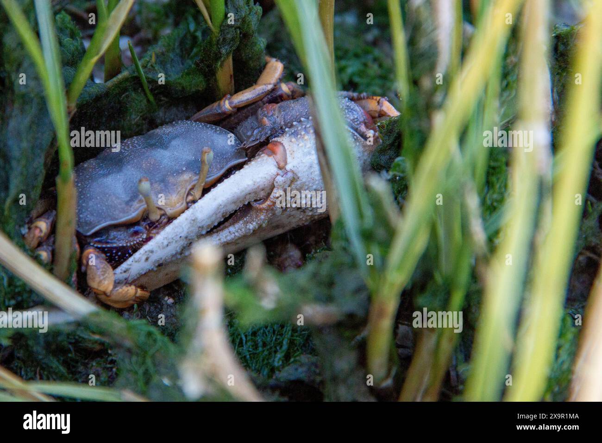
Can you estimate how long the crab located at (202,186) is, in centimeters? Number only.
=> 7.7
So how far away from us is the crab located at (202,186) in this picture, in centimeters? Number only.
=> 17.1
